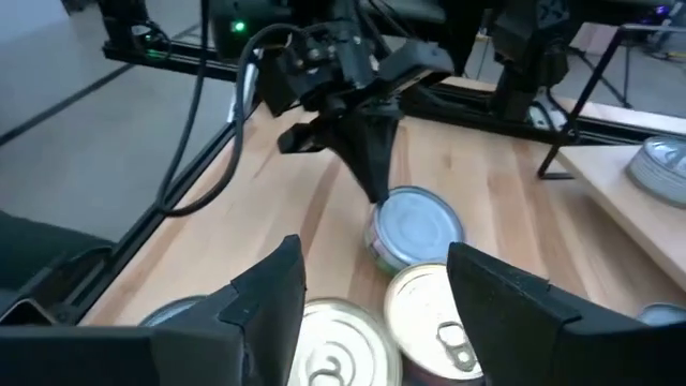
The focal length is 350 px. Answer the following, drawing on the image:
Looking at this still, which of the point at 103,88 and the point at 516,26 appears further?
the point at 103,88

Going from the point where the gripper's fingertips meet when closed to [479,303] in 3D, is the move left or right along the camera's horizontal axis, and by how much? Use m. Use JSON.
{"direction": "right", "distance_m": 0.022}

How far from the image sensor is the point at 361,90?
28.3 centimetres

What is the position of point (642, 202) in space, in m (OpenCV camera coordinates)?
(0.300, 0.006, 0.350)

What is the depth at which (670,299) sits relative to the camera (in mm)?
319

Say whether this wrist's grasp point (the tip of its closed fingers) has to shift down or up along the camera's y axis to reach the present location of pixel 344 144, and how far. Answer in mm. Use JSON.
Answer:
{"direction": "up", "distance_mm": 64}

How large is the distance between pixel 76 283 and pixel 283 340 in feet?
0.863

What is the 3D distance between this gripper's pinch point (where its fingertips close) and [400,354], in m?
0.137

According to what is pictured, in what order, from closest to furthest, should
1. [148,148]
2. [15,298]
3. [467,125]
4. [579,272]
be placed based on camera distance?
1. [15,298]
2. [579,272]
3. [467,125]
4. [148,148]

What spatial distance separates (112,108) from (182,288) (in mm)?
2059

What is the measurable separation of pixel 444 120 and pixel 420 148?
0.276 feet

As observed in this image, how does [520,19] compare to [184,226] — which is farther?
[520,19]

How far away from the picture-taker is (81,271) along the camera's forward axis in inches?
10.29

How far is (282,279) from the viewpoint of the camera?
7.9 cm

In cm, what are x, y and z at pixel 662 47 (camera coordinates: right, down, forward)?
(335.4, -157.9, 367.7)

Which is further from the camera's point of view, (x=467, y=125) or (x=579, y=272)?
(x=467, y=125)

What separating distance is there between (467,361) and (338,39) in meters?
0.256

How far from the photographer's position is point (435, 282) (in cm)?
25.9

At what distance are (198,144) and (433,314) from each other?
1.085 ft

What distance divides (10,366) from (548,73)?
1.759ft

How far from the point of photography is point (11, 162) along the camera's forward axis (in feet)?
4.943

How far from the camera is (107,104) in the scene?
191.2cm

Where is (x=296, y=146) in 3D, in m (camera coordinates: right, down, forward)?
(-0.051, -0.050, 0.351)

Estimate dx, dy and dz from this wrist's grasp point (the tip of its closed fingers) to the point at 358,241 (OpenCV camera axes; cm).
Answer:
(0.0, 2.5, 22.3)

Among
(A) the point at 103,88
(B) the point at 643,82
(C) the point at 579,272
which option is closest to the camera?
(C) the point at 579,272

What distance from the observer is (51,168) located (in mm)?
1502

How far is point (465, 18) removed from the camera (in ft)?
2.305
